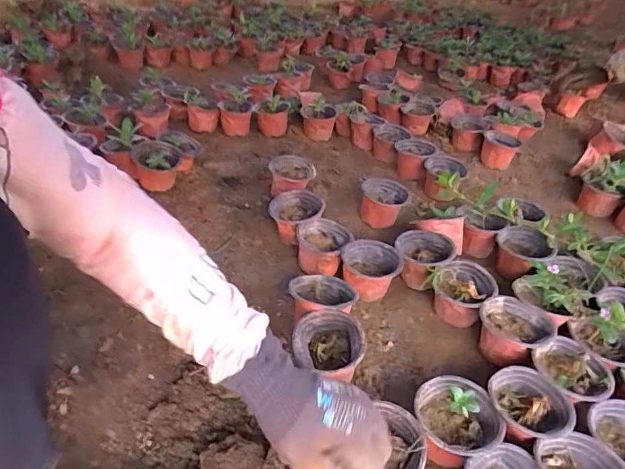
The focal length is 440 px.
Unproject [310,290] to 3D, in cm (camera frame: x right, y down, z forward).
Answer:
(-0.3, 8.8, 69.2)

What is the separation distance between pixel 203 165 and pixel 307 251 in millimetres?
444

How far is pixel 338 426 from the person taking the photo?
0.33 m

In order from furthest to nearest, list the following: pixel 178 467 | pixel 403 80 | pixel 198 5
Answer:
pixel 198 5, pixel 403 80, pixel 178 467

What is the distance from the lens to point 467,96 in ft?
4.60

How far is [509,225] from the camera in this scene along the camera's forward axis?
2.830 ft

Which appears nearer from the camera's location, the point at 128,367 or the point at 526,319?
the point at 128,367

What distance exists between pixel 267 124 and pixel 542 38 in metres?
1.55

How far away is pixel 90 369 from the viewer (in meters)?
0.59

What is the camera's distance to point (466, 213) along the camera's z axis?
35.22 inches

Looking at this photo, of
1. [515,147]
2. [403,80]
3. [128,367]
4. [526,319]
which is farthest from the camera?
[403,80]

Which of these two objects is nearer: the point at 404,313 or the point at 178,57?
the point at 404,313

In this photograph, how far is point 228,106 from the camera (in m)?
1.21

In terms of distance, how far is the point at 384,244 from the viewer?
0.78 meters

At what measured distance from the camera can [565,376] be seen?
1.978ft

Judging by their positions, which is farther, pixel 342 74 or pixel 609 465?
pixel 342 74

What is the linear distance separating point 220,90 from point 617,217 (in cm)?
103.2

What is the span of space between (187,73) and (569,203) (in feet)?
4.36

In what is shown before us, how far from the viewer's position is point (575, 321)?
2.157 feet

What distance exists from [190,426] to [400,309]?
0.38 meters

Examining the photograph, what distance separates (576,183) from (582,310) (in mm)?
581

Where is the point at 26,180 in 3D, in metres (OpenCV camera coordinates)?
(-0.164, -0.031, 0.249)

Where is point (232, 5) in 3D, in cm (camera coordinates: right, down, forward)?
(-40.8, -116.4, 227.8)
